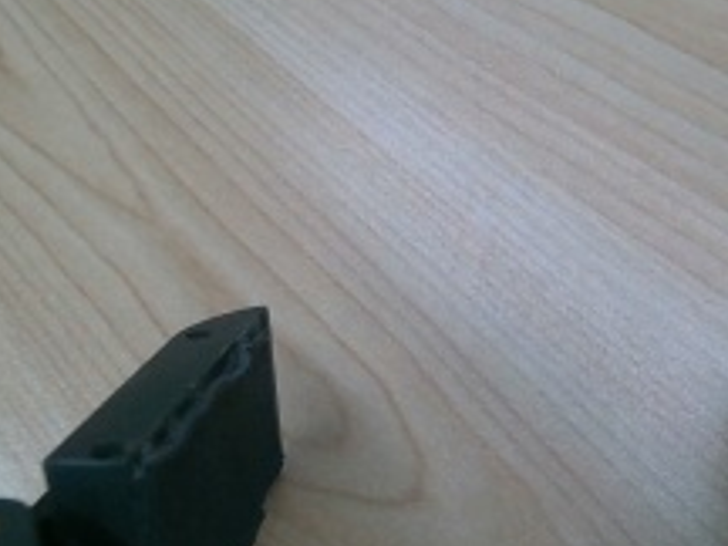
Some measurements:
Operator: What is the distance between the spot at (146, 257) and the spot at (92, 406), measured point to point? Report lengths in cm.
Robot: Approx. 2.6cm
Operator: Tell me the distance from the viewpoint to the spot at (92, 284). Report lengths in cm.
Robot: Approx. 12.7cm
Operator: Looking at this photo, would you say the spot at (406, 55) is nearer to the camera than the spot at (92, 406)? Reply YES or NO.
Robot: NO
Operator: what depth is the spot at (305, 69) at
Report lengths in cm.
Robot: Approx. 14.7cm
